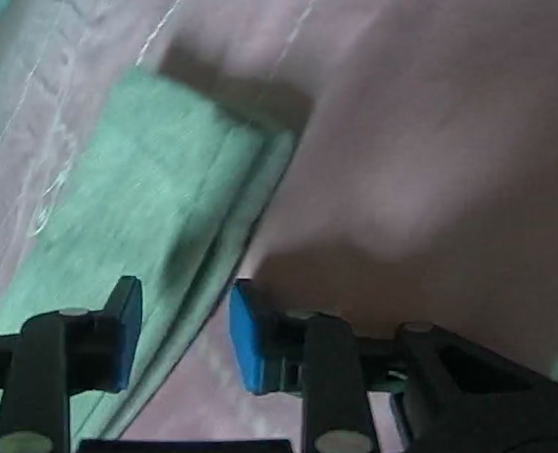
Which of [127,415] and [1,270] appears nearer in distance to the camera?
[127,415]

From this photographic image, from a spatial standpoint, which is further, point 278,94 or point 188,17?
point 188,17

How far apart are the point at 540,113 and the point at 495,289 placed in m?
0.041

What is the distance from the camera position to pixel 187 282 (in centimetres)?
17.8

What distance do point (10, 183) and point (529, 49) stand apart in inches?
17.43

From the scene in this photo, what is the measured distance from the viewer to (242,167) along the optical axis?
0.571 ft

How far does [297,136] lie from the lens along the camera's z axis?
178 mm

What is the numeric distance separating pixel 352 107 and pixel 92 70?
273 mm

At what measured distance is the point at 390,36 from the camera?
0.160 m

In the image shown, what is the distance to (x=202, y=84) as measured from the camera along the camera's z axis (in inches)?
9.50

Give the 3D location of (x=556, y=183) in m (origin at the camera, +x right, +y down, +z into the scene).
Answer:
(0.061, -0.008, 0.108)

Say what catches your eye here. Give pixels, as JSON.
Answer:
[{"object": "pants", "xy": [156, 178]}]

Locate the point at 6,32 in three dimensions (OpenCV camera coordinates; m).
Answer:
(-0.493, -0.353, 0.865)

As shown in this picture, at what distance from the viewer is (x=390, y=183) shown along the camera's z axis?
143mm

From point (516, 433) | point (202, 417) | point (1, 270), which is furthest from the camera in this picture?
point (1, 270)

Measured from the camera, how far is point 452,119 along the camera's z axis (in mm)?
134

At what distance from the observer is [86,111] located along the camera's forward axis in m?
0.352

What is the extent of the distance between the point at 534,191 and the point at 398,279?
0.039 m
